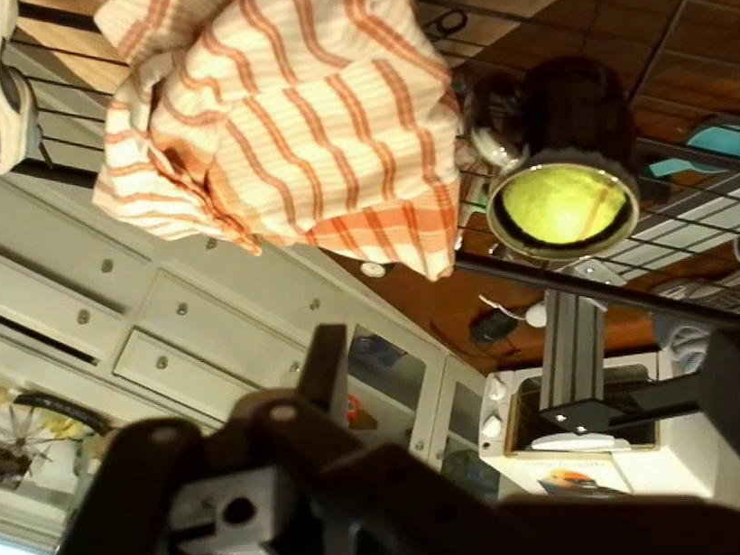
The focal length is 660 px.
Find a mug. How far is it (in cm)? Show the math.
Position in the image: (550, 127)
Edges: (535, 68), (581, 256)
Size in the image = sqrt((581 - 535)**2 + (256 - 68)**2) = 194 px
Physical size ~ 10.1 cm
Depth = focal length * physical size / size in the image = 660 * 10.1 / 194 = 34.4 cm
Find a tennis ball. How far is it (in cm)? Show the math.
Position in the image: (561, 202)
Edges: (503, 204), (624, 204)
Size in the image = 624 - 503 = 121 px
Physical size ~ 5.8 cm
Depth = focal length * physical size / size in the image = 660 * 5.8 / 121 = 31.6 cm
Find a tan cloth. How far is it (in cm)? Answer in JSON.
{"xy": [285, 114], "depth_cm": 39.7}
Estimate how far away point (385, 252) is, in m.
0.51
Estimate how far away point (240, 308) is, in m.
2.11
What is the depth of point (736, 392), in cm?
14.3
